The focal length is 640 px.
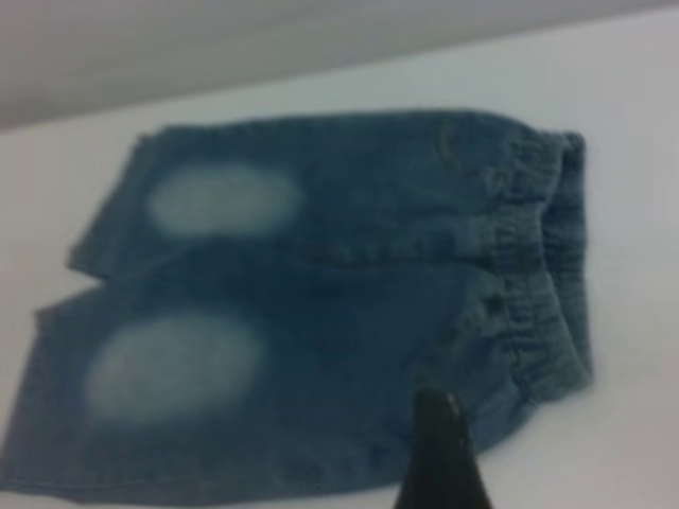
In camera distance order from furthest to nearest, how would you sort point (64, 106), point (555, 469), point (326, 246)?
point (64, 106)
point (326, 246)
point (555, 469)

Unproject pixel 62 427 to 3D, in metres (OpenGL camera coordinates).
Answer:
(-0.238, -0.147, -0.570)

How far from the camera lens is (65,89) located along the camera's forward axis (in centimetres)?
90.3

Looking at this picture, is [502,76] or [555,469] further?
[502,76]

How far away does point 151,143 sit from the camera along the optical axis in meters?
0.754

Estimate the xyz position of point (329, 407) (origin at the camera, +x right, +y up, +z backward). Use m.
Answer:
(-0.003, -0.112, -0.491)

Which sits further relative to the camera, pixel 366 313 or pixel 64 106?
pixel 64 106

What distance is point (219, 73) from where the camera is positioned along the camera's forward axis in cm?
82.8

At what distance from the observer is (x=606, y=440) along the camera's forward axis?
0.414 m

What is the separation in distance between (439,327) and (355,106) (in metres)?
0.285

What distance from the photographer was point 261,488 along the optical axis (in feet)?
1.555

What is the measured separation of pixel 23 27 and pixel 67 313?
16.04 inches

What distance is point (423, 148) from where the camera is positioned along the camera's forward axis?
1.993 feet

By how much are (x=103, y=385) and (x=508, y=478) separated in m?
0.356

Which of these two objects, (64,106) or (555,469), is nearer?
(555,469)

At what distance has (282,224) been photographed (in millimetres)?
613

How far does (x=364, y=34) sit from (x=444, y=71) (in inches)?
5.17

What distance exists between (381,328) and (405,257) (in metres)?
0.068

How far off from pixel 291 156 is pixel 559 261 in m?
0.293

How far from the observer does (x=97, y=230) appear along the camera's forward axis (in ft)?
2.305

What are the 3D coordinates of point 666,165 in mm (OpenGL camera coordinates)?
(259, 74, -508)

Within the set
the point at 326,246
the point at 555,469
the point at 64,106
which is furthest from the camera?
the point at 64,106

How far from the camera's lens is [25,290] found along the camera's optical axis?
2.269 ft
